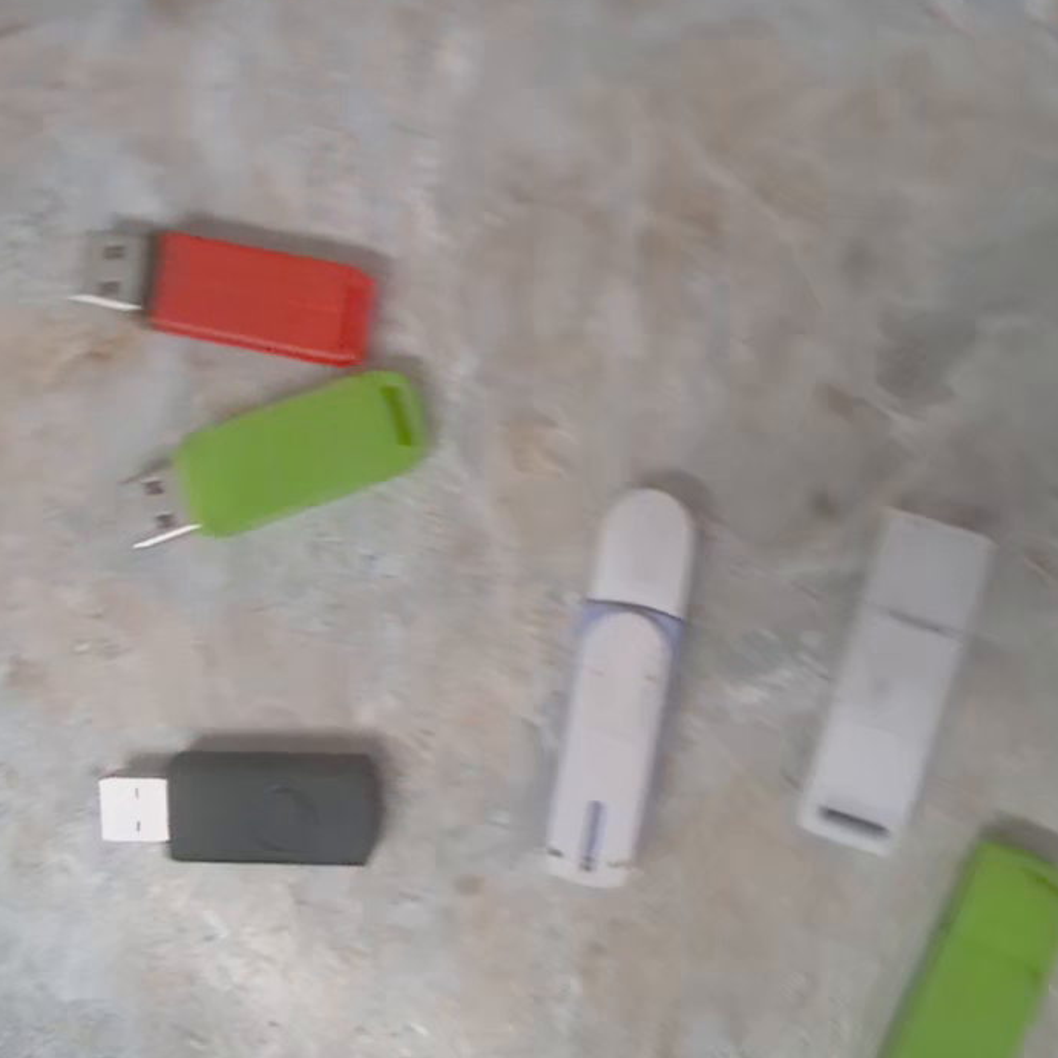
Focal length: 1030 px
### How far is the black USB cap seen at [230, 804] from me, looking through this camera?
about 196 millimetres

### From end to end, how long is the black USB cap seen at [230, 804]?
about 54 millimetres

